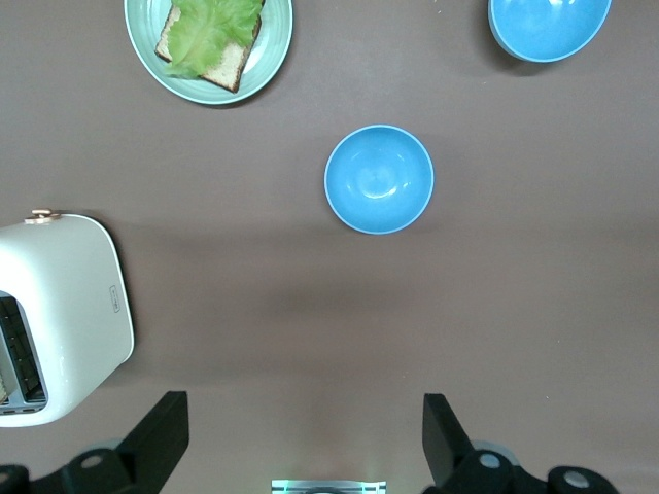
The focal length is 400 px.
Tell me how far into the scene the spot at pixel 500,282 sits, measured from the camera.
about 0.579 m
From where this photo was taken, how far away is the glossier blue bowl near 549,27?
about 0.482 m
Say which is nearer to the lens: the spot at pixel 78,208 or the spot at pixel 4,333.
the spot at pixel 4,333
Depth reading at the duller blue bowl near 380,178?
about 0.528 m
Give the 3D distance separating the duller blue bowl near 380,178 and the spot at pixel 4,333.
about 0.474 m
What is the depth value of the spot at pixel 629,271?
about 0.574 m
